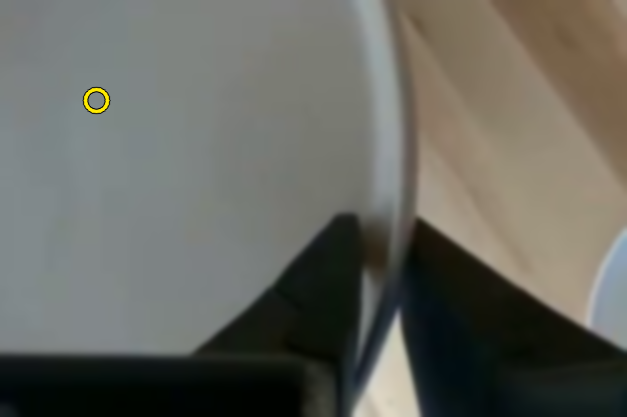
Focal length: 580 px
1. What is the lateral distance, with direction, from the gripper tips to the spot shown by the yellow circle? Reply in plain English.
Roughly 7cm left.
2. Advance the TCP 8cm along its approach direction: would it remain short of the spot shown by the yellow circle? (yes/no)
no
